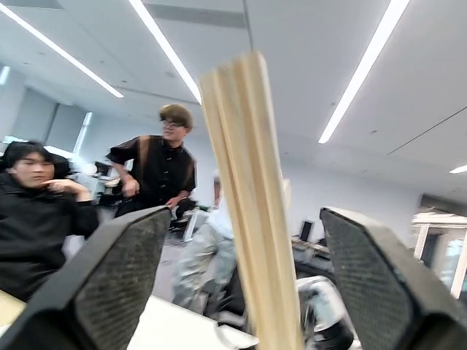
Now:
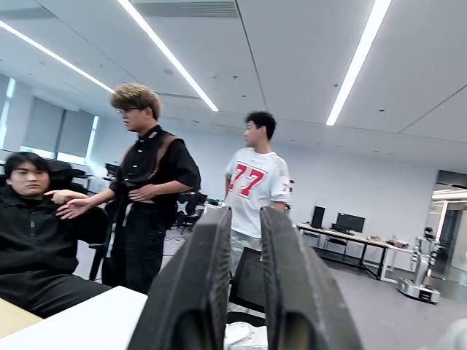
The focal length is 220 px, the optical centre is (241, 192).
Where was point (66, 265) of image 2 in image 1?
[57, 260]
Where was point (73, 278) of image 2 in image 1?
hidden
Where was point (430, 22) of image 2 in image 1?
[427, 53]
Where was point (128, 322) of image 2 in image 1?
hidden
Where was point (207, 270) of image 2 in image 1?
on the gripper
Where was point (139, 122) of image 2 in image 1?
moved
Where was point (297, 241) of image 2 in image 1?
on the gripper
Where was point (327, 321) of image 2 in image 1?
on the gripper
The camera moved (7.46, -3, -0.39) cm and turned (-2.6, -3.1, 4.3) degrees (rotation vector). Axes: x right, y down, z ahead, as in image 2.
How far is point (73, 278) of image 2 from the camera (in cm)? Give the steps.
Match in image 1: hidden, so can't triangulate
Depth: about 105.7 cm
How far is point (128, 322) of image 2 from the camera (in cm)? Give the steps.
Match in image 1: hidden, so can't triangulate
Depth: about 58.2 cm
